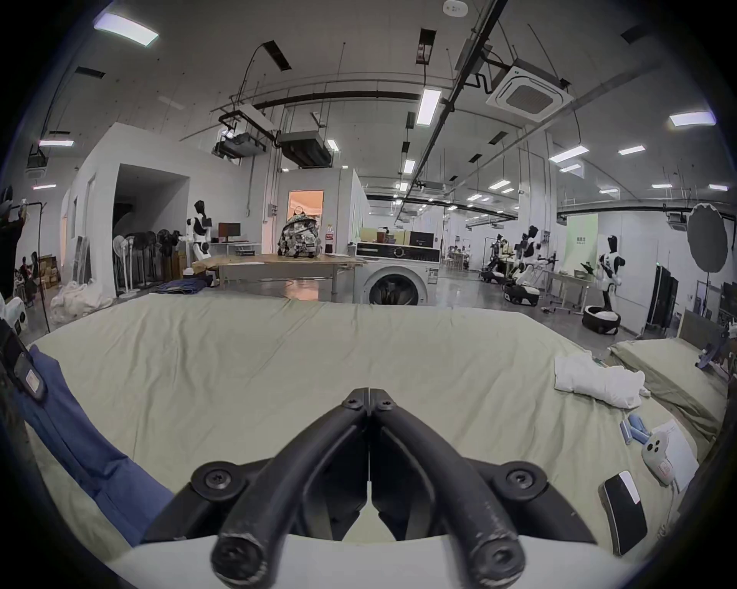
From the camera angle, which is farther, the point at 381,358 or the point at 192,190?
the point at 192,190

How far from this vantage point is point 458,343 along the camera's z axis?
24.37 inches

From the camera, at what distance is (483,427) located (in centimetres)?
30.0

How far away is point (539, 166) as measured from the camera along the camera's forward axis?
14.803 ft

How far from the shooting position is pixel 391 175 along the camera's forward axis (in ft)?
25.46

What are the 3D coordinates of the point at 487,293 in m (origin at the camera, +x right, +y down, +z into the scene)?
(2.748, -0.014, 4.577)

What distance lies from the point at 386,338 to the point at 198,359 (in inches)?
20.58

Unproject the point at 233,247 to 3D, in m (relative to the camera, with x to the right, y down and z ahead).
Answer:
(-3.533, -1.233, 4.948)

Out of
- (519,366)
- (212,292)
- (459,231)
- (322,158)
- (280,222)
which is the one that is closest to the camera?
(519,366)

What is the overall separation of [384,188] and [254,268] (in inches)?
319.60

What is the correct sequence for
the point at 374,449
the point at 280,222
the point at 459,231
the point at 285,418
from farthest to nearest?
the point at 459,231
the point at 280,222
the point at 285,418
the point at 374,449

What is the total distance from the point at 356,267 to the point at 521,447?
4.478ft

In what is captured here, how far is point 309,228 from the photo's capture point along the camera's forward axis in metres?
1.32

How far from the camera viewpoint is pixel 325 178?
19.503ft

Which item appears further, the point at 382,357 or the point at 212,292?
the point at 212,292

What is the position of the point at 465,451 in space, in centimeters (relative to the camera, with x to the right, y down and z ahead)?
(14.8, 24.0, 25.5)

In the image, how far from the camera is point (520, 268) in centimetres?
372.0

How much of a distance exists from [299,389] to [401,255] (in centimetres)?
120.4

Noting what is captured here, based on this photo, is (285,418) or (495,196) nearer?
(285,418)

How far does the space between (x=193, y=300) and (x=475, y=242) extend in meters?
7.93

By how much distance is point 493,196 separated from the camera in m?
6.87

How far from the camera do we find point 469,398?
1.235ft

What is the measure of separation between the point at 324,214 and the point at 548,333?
251.69 inches
